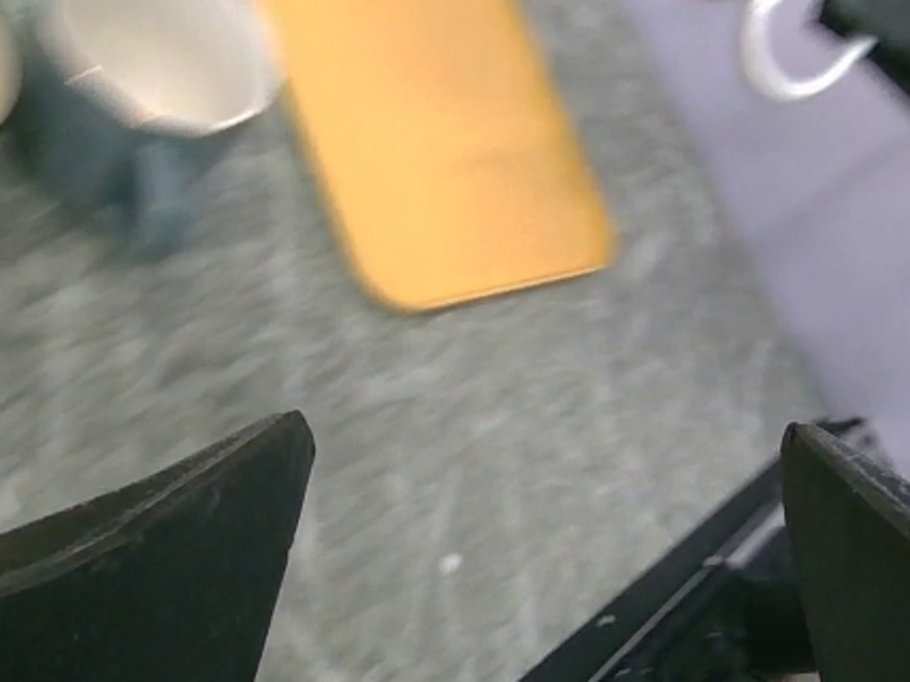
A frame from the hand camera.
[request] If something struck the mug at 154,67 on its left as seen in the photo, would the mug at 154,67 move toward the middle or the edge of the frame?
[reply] The middle
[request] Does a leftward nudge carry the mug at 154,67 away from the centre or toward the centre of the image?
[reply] Away from the centre
